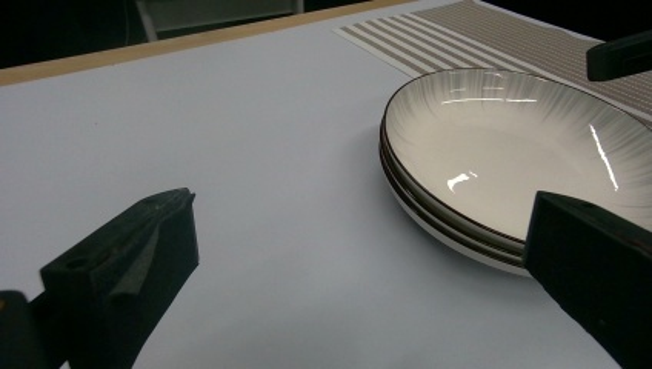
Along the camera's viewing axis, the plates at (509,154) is 26.1 cm out.
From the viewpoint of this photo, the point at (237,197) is 23.1 cm away.
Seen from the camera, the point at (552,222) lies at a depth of 7.9 cm.
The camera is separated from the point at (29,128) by 27.0 cm.
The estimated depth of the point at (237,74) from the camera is 35.5 cm.
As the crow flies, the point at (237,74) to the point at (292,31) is 13.8 cm.
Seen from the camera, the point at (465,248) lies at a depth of 17.6 cm.
